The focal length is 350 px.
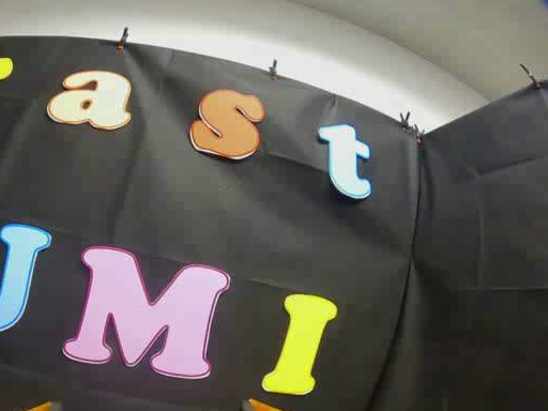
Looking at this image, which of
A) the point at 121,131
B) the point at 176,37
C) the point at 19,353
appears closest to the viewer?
the point at 19,353

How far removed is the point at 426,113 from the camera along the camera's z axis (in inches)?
56.89

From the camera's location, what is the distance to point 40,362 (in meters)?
0.59

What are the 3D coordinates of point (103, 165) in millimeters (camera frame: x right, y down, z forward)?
(-428, -132, 827)

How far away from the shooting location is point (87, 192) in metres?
0.79

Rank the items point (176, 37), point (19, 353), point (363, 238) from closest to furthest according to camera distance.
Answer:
point (19, 353) < point (363, 238) < point (176, 37)

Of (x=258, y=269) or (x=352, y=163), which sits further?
(x=352, y=163)

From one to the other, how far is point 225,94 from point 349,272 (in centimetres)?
69.3

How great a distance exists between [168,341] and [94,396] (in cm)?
23.8

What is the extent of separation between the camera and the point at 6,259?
25.74 inches

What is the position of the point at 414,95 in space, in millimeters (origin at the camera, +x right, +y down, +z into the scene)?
(691, -594, 1476)

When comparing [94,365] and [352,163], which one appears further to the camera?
[352,163]

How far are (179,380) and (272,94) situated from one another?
39.05 inches

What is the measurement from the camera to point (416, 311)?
3.166 feet

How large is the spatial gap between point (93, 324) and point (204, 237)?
14.26 inches

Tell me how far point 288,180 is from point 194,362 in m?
0.60

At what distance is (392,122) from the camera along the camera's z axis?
1.25 metres

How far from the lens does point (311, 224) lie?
0.96m

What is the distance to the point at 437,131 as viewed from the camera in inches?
49.28

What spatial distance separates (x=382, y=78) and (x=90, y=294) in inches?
58.62

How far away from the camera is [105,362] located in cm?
64.9

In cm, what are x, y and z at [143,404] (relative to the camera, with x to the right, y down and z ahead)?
(-27.3, 52.4, 64.4)
